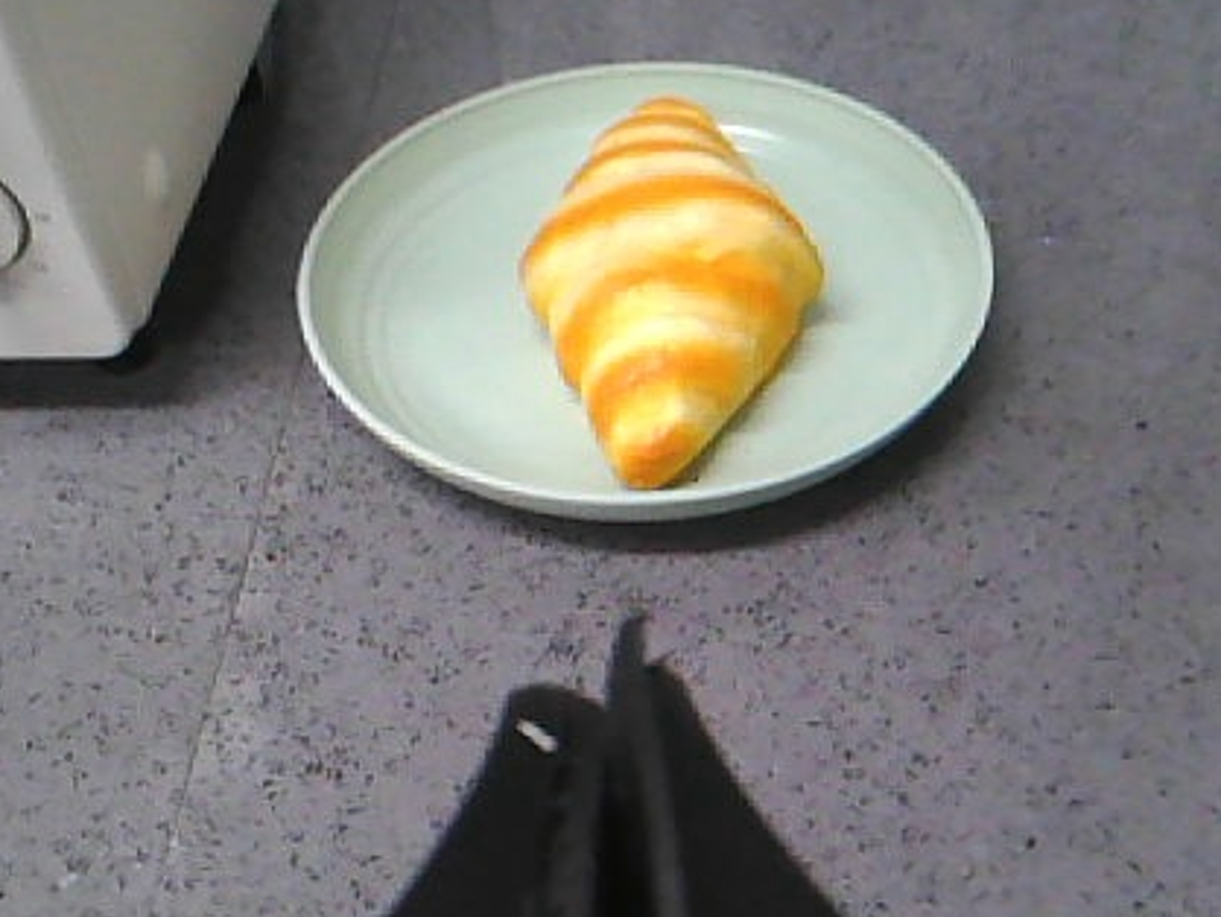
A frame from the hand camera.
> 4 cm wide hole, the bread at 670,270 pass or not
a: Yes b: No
b
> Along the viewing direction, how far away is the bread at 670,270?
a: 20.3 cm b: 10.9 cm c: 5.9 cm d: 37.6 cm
d
